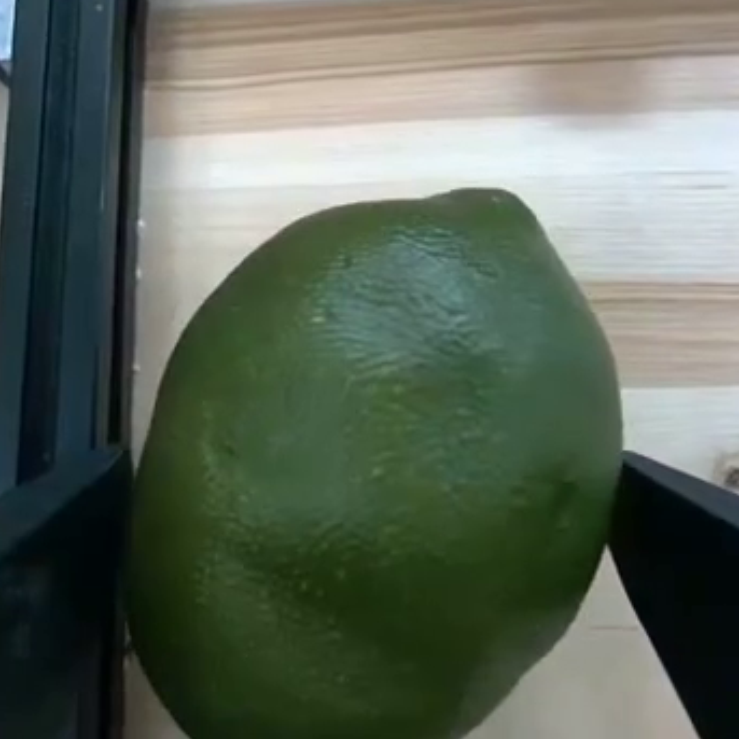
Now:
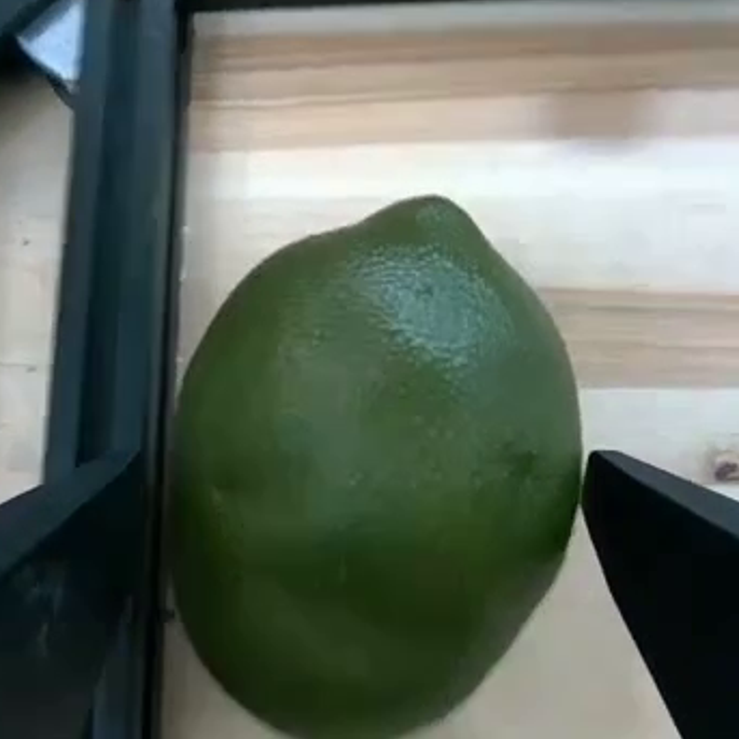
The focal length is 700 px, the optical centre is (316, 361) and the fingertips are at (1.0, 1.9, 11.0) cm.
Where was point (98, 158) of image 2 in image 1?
[37, 146]
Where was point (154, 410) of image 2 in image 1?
[103, 426]
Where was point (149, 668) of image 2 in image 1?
[105, 701]
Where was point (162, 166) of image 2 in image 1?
[110, 154]
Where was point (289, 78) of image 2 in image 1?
[252, 54]
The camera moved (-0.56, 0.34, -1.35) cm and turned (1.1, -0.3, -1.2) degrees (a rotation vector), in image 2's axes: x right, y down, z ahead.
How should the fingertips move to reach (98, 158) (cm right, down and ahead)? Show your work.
Same point in image 1: (37, 146)
Lens distortion: small
With the camera's turn undone = (37, 146) rotated by (-1.1, 0.3, 1.2) degrees = (47, 155)
Disparity in x = 47 - 98 = -51 px
Pixels from centre = 47 - 316 = -269 px
Depth = (focal length * move right - pixels from centre * move ahead) / disparity = (700 * (-0.56) - (-269) * (-1.35)) / (-51) = (-392 - 363.15) / (-51) = -755.15 / (-51) = 14.8 cm
Right of the camera = (x - centre x) * depth / focal length = (98 - 316) * 14.8 / 700 = -4.6 cm
Down from the camera = (y - centre y) * depth / focal length = (158 - 361) * 14.8 / 700 = -4.3 cm
From the fingertips = (right, down, depth) - fingertips = (-4.6, -4.3, 14.8) - (1.0, 1.9, 11.0) = (-5.6, -6.2, 3.8) cm
Between the fingers? no
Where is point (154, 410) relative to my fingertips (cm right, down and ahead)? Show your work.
Same point in image 1: (103, 426)
Lens distortion: small
With the camera's turn undone = (103, 426) rotated by (-1.1, 0.3, 1.2) degrees = (105, 435)
Disparity in x = 105 - 154 = -49 px
Pixels from centre = 105 - 316 = -211 px
Depth = (focal length * move right - pixels from centre * move ahead) / disparity = (700 * (-0.56) - (-211) * (-1.35)) / (-49) = (-392 - 284.85) / (-49) = -676.85 / (-49) = 13.8 cm
Right of the camera = (x - centre x) * depth / focal length = (154 - 316) * 13.8 / 700 = -3.2 cm
Down from the camera = (y - centre y) * depth / focal length = (410 - 361) * 13.8 / 700 = 1.0 cm
From the fingertips = (right, down, depth) - fingertips = (-3.2, 1.0, 13.8) - (1.0, 1.9, 11.0) = (-4.2, -0.9, 2.8) cm
Between the fingers? no
